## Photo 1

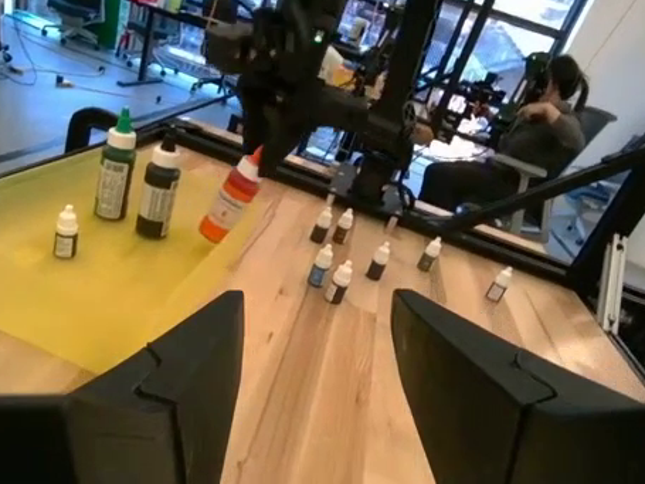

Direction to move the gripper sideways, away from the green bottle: right.
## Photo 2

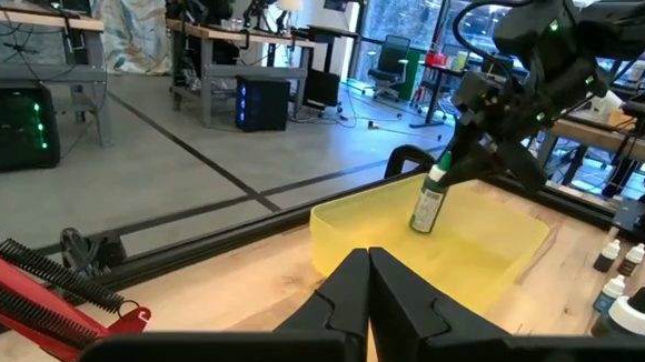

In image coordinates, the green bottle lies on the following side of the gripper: right.
